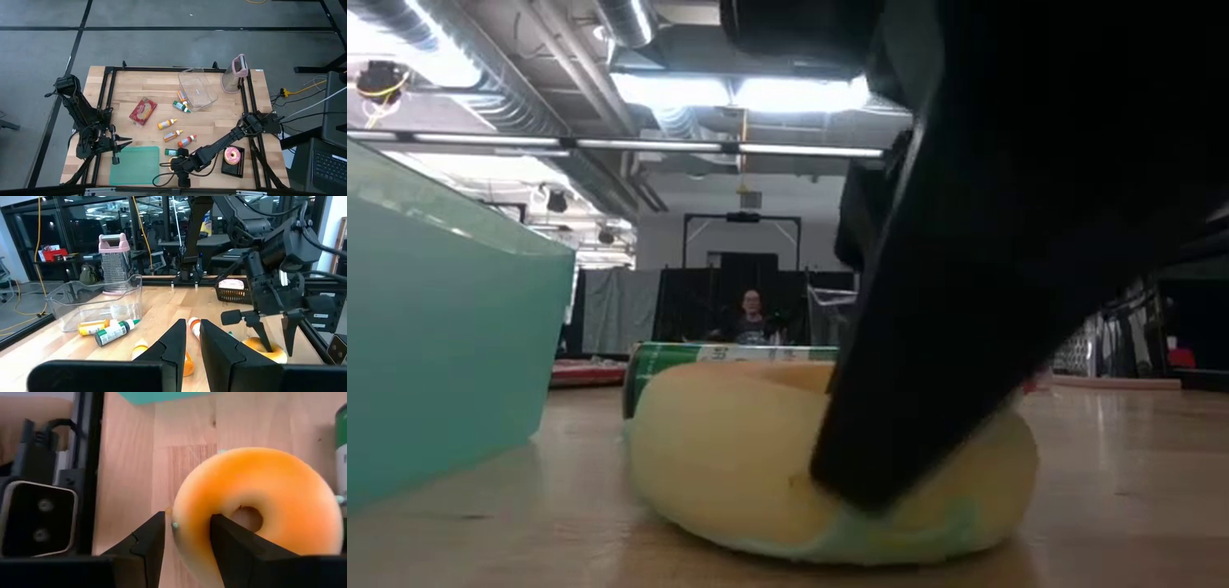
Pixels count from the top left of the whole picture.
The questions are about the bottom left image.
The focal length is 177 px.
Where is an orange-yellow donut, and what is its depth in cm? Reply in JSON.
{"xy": [260, 495], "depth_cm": 9.2}
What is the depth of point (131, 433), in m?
0.14
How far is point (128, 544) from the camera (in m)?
0.07
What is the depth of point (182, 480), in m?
0.12
